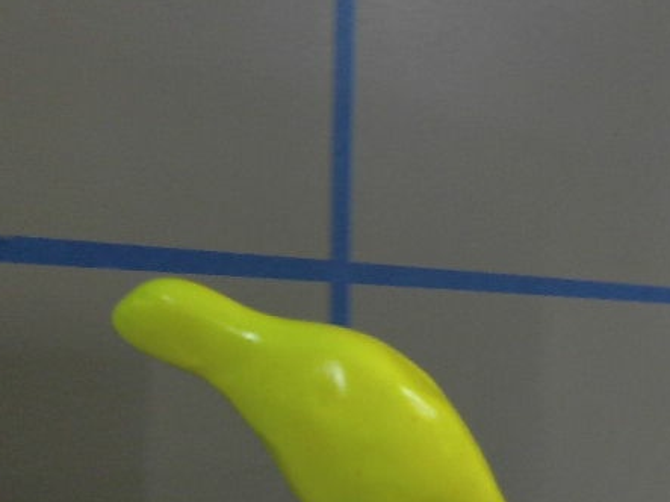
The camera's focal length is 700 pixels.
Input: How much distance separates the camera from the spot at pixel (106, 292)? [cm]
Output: It's 25.4 cm away.
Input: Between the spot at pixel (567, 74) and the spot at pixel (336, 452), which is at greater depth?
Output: The spot at pixel (567, 74) is farther.
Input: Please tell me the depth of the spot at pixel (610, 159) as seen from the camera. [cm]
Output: Looks like 31.8 cm.
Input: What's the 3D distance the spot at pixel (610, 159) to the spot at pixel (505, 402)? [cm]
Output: Estimated: 12.4 cm.
